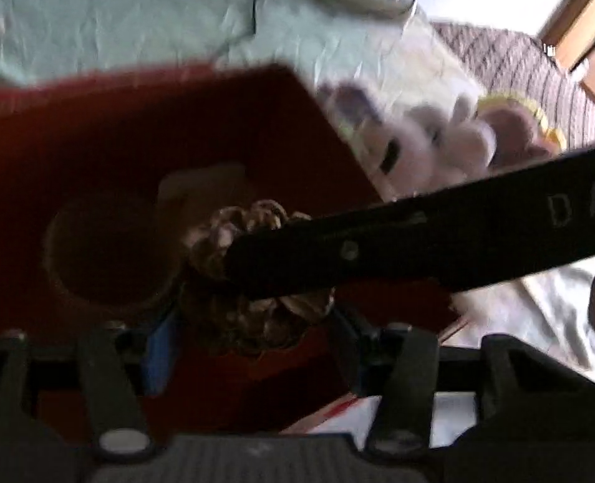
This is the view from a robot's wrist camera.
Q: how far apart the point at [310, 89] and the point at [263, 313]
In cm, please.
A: 17.4 centimetres
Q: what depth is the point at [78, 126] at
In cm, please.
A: 22.6 centimetres
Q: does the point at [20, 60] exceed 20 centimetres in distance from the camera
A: yes
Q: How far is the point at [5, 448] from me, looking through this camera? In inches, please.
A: 2.1 inches
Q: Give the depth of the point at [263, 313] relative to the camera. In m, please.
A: 0.134 metres
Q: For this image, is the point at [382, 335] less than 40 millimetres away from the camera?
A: no
